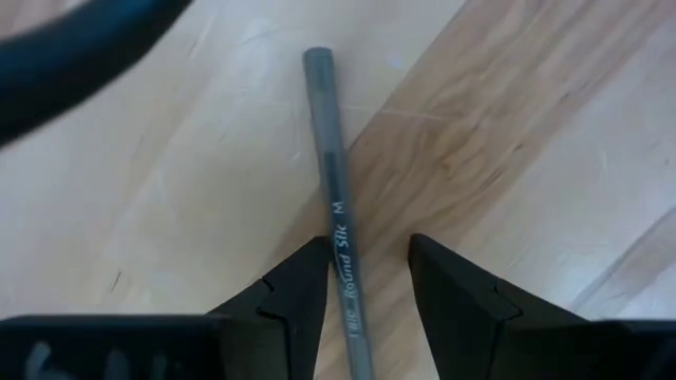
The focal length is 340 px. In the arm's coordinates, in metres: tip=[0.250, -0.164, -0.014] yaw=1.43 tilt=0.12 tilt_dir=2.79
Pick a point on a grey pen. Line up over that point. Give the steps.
Grey pen: at (337, 211)
Going straight down, the gripper lands at: (372, 253)
Gap right in the picture ≈ -0.010 m
Gap up in the picture ≈ 0.016 m
Picture right, in the arm's axes = (cos(yaw), sin(yaw)) = (cos(1.43), sin(1.43)) = (0.140, 0.990)
Picture up, in the arm's axes = (-sin(yaw), cos(yaw)) = (-0.990, 0.140)
Move = gap right × picture right + gap up × picture up = -0.010 × (0.140, 0.990) + 0.016 × (-0.990, 0.140) = (-0.017, -0.008) m
New position = tip + move = (0.250, -0.164) + (-0.017, -0.008) = (0.233, -0.172) m
Length of the move = √((-0.017)² + (-0.008)²) = 0.019 m
Lined up before moving (within 0.02 m)? 0.019 < 0.02, so yes
